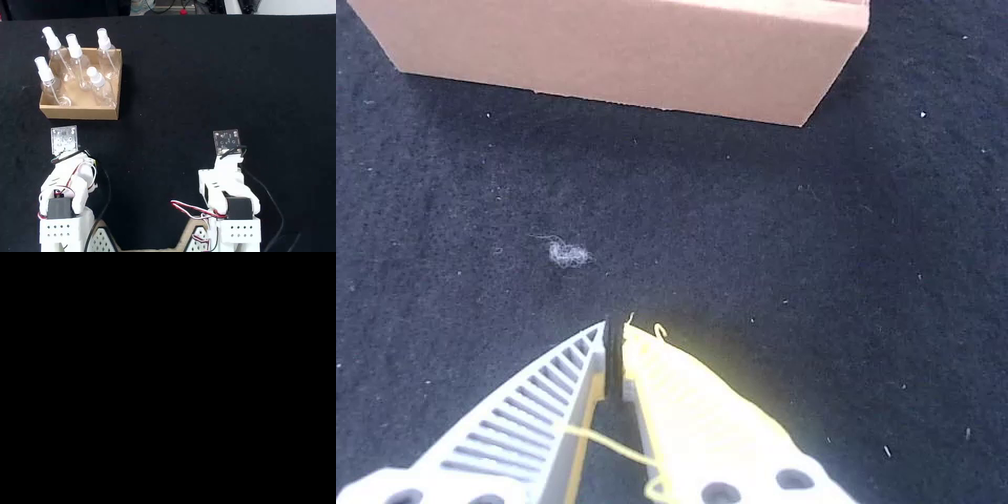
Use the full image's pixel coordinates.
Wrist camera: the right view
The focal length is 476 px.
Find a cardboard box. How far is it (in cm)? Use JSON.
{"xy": [621, 54], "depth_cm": 17.1}
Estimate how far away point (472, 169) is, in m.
0.187
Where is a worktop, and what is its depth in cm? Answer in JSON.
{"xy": [861, 264], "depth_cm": 18.1}
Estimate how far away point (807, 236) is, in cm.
18.4
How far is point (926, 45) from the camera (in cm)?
21.1
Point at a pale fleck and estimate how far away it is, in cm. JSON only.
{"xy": [569, 253], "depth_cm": 17.9}
